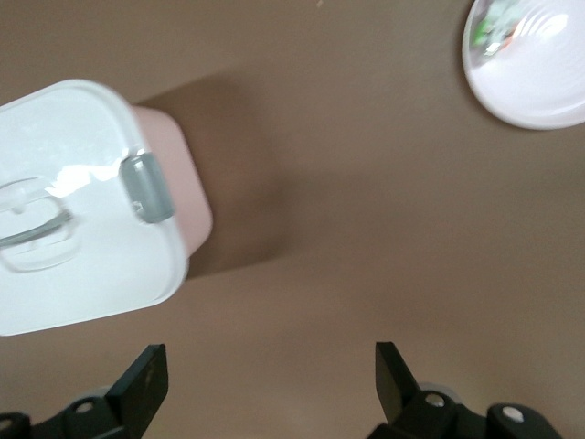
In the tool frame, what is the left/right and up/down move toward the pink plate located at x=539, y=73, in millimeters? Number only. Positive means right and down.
(277, -192)
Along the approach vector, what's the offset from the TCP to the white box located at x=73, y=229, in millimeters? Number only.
208
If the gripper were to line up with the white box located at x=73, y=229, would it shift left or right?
left
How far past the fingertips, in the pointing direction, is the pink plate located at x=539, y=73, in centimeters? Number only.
23.5
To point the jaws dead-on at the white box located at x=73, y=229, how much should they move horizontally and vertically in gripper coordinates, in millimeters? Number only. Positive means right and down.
(-217, -28)
